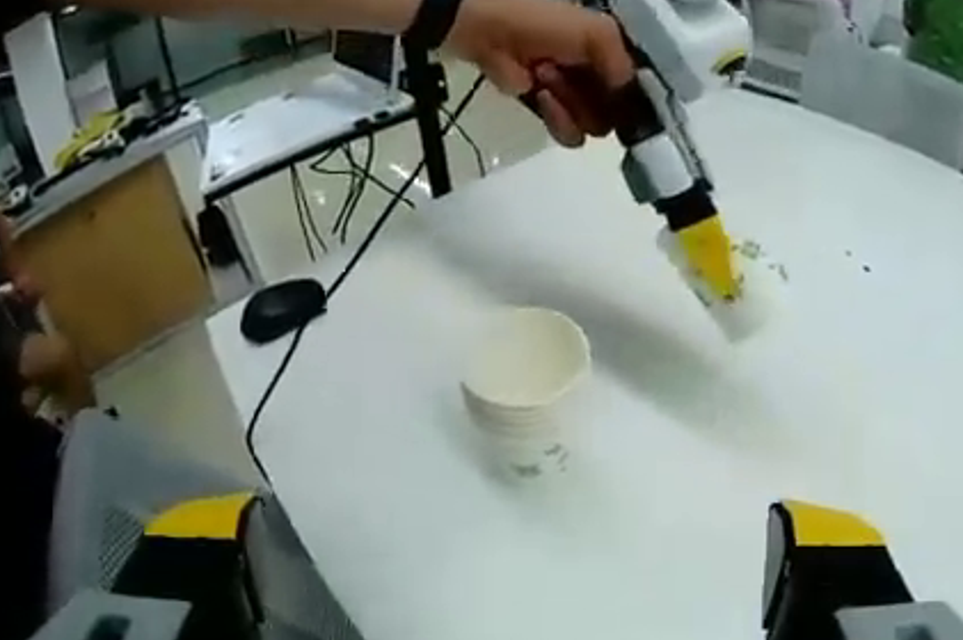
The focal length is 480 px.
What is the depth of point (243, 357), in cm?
42.7
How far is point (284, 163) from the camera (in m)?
0.479
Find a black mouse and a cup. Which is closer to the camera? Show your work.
Black mouse: at (289, 305), depth ≈ 45.6 cm
Cup: at (534, 355), depth ≈ 26.9 cm
Compare the depths: 26.9 < 45.6
Closer: cup
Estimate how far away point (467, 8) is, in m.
0.244
